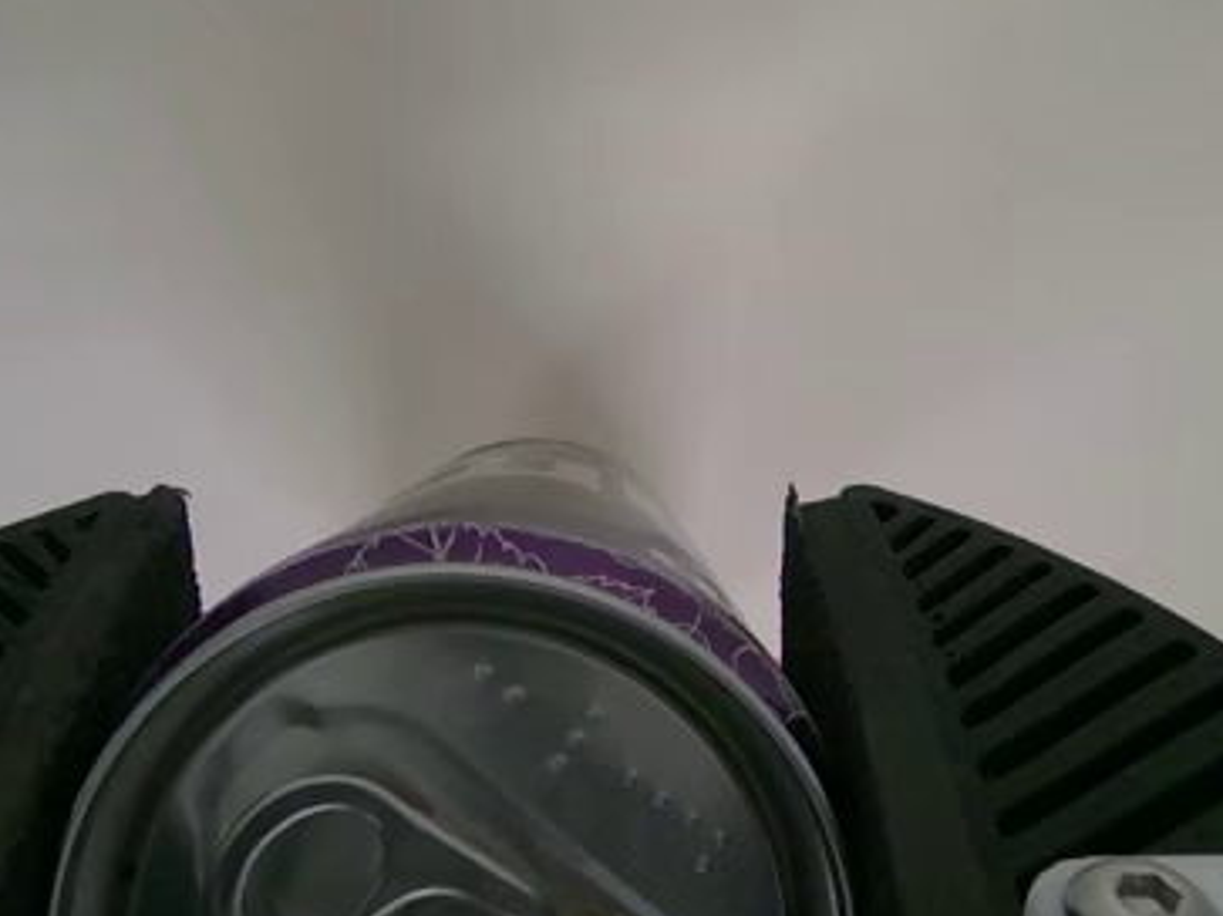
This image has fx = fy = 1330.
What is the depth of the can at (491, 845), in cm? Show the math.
True size ≈ 5.0 cm
Opposite edges: (65, 845), (840, 845)
Size in pixels = 840 - 65 = 775 px
Depth = focal length × true size / size in pixels = 1330 × 5.0 / 775 = 8.6 cm
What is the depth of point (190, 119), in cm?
25.3
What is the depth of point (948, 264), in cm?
25.3
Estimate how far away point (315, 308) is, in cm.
25.3
